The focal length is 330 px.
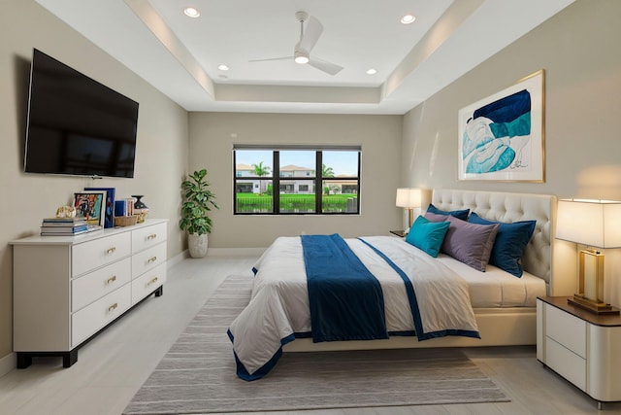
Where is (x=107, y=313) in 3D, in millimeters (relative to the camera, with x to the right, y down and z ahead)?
(-1644, 855, 2664)

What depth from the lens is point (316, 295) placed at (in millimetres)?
2248

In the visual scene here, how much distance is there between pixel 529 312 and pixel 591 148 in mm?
1237

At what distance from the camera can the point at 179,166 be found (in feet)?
17.8

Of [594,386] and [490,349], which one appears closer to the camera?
[594,386]

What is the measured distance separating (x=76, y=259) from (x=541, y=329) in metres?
3.23

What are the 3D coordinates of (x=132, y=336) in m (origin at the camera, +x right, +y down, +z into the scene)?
(-1.50, 1.09, 2.77)

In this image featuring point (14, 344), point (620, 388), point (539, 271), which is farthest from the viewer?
point (539, 271)

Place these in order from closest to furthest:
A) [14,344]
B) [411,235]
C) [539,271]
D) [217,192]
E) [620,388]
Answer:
[620,388] → [14,344] → [539,271] → [411,235] → [217,192]

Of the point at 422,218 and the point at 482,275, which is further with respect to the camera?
the point at 422,218

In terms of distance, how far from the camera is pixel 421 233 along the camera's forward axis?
11.2ft

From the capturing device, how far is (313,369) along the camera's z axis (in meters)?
2.27

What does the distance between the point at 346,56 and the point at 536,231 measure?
2868mm

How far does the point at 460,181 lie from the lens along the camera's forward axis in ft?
13.0

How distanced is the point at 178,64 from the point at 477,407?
13.3ft

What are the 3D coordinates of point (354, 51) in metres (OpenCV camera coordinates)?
(0.53, -1.86, 3.93)

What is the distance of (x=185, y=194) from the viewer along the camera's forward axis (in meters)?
5.67

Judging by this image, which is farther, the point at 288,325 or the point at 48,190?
the point at 48,190

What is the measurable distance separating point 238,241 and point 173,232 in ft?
3.90

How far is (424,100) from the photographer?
16.5 ft

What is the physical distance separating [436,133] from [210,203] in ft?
12.9

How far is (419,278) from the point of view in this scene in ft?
7.79

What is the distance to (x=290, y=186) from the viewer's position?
6180mm
